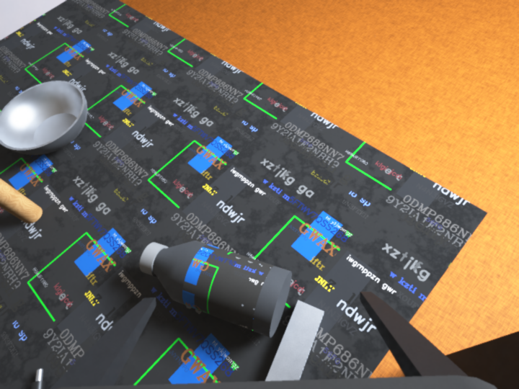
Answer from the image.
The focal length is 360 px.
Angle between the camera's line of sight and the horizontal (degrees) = 59°
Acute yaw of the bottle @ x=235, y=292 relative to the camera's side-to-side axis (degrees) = 21°
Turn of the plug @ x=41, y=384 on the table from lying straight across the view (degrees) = 78°
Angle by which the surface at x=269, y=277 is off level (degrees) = 24°
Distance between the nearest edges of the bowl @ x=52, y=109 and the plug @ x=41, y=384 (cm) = 24.4 cm
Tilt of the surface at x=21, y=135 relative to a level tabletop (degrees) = 43°
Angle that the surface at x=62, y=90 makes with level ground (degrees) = 67°
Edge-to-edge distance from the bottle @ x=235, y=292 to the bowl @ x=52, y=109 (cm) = 19.6 cm
